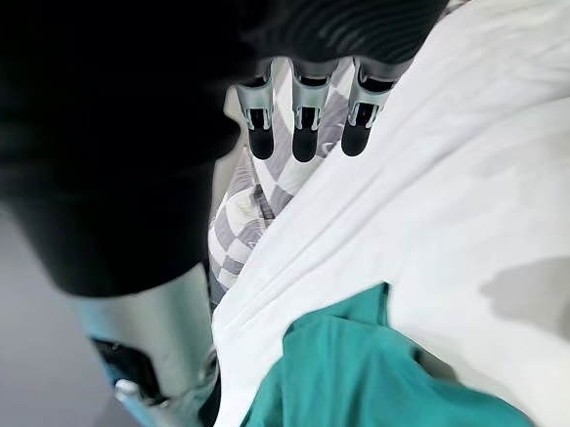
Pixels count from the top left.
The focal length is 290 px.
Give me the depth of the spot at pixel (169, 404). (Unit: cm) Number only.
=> 7.0
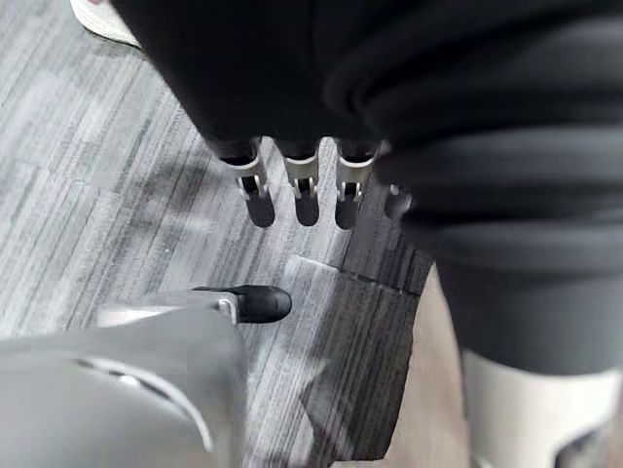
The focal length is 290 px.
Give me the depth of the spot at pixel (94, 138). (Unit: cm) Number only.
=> 60.7
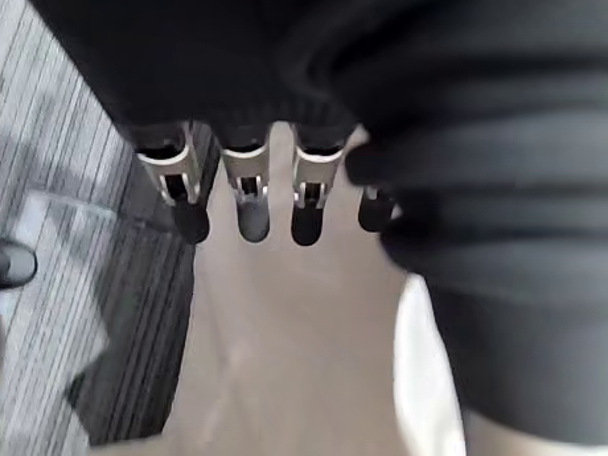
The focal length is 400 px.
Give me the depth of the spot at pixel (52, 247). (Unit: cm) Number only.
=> 51.1
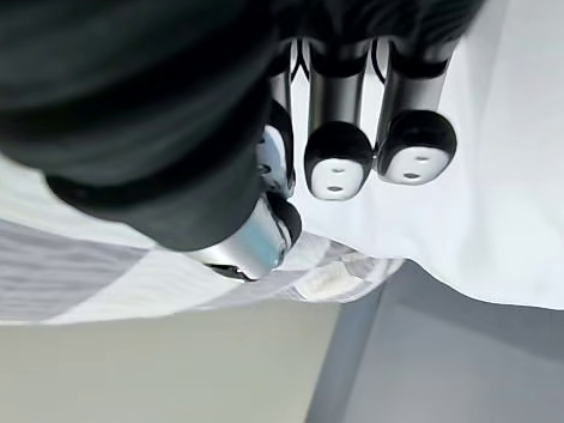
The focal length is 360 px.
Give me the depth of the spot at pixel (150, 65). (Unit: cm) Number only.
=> 4.8
